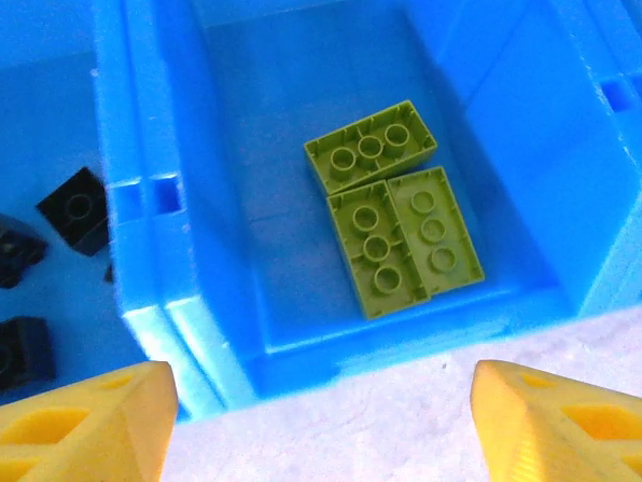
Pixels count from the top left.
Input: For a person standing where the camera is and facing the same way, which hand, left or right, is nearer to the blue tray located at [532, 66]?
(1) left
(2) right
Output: 2
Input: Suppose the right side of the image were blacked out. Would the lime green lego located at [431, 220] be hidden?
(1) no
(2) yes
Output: 2
